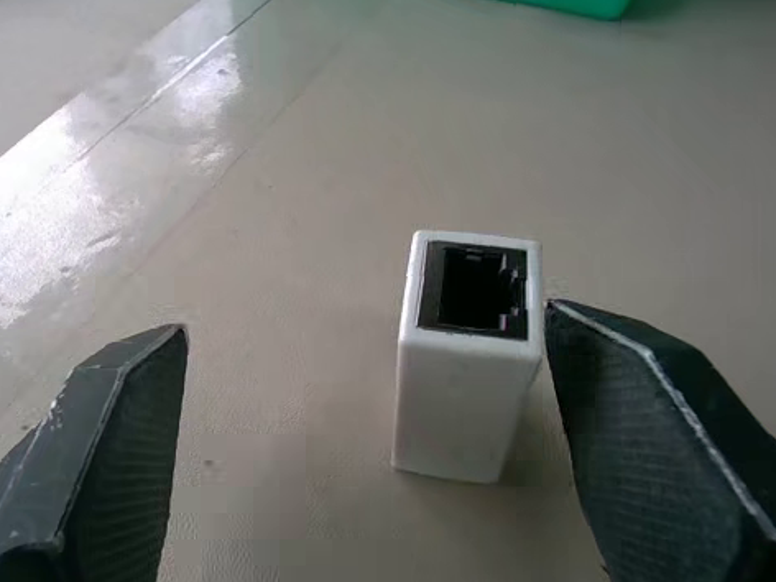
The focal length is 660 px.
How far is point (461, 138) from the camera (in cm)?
16.5
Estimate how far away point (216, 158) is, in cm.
16.7
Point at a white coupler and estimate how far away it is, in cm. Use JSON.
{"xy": [471, 354], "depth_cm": 7.9}
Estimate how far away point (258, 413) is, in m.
0.113
